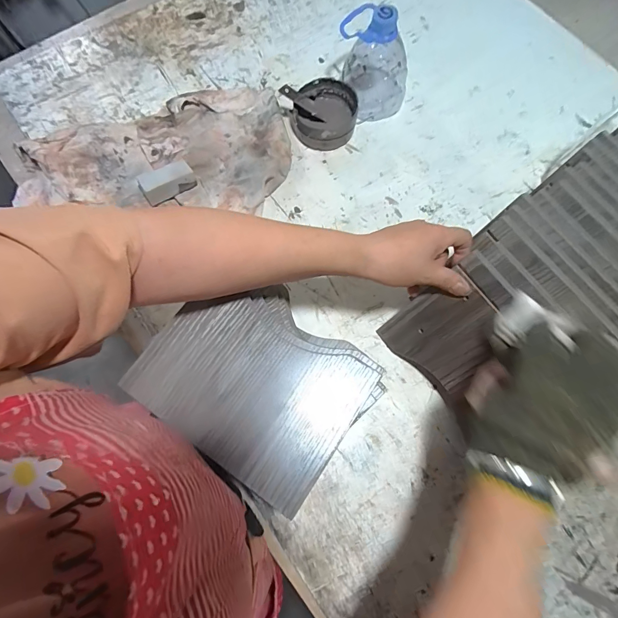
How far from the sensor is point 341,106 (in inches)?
21.86

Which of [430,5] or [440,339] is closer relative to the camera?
[440,339]

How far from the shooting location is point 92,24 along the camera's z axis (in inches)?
24.29

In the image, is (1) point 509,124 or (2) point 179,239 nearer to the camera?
(2) point 179,239

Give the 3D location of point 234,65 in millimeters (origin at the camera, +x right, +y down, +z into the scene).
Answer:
(-124, -400, 597)

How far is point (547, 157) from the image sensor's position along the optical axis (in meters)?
0.550

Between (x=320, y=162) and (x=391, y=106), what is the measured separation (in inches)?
5.86

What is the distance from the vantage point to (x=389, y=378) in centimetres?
44.2

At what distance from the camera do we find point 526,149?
0.557m

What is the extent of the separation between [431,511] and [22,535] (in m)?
0.380

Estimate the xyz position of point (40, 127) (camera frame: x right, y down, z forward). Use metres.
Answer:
(-0.416, -0.280, 0.555)

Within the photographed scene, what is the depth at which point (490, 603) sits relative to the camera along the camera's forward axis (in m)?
0.231

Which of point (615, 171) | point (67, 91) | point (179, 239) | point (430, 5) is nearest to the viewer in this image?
point (179, 239)

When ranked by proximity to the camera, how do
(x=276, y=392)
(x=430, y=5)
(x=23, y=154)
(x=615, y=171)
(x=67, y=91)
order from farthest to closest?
1. (x=430, y=5)
2. (x=67, y=91)
3. (x=23, y=154)
4. (x=615, y=171)
5. (x=276, y=392)

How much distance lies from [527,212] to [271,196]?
0.318m

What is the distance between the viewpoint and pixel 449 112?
1.898 feet

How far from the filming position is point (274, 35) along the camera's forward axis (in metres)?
0.616

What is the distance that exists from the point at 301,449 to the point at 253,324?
12.1 cm

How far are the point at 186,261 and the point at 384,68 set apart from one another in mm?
502

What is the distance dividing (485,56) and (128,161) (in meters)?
0.600

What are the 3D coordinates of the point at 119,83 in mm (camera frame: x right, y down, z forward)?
(-305, -361, 580)

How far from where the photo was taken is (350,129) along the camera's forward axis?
0.525 metres
